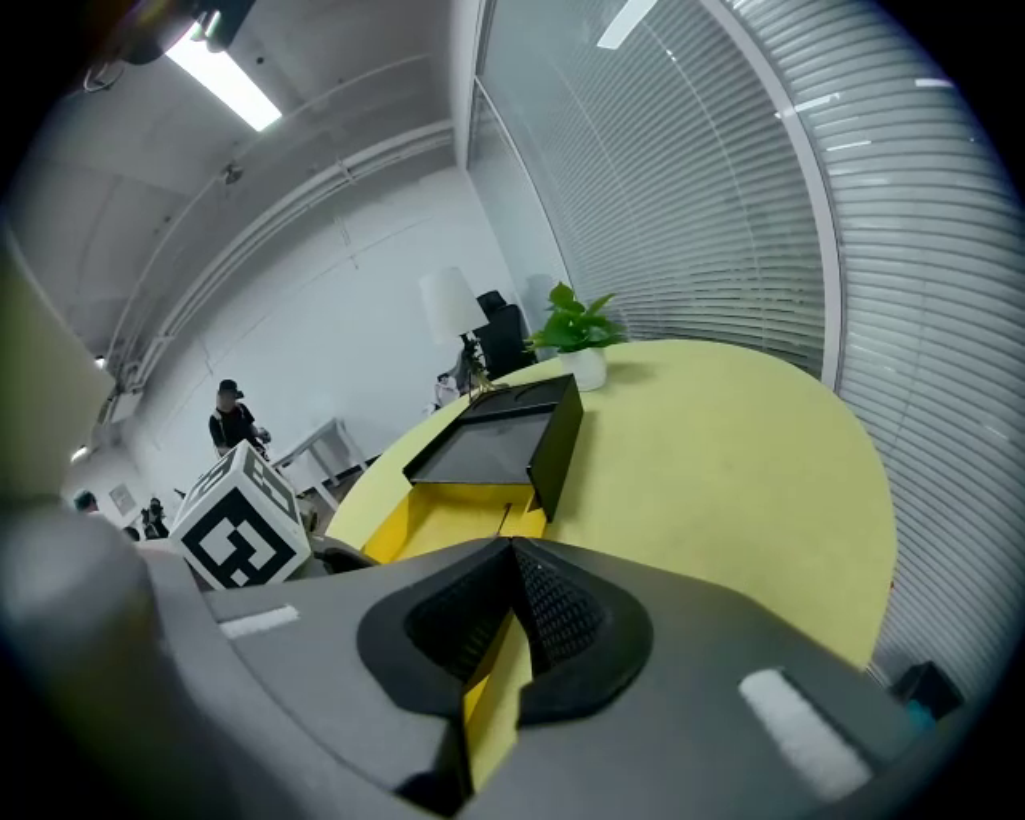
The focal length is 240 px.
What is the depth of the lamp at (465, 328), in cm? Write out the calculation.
Real span ~ 13.5 cm
Opposite edges: (438, 341), (486, 318)
Apparent span = sqrt((486 - 438)**2 + (341 - 318)**2) = 53 px
Depth = focal length * real span / apparent span = 240 * 13.5 / 53 = 61.1 cm
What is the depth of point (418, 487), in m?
0.331
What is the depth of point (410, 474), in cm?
32.9
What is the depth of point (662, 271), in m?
0.602
